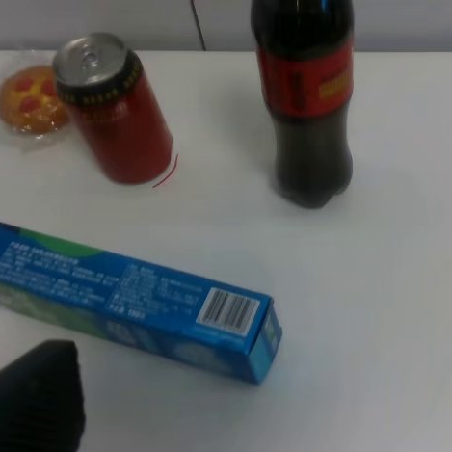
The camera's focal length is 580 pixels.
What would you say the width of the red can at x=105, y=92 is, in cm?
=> 5.9 centimetres
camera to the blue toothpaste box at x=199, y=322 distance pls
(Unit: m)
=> 0.367 metres
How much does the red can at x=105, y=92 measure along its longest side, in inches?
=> 4.7 inches
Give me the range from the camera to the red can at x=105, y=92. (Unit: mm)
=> 405 millimetres
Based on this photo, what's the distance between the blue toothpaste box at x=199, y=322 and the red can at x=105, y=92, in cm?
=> 17.4 centimetres
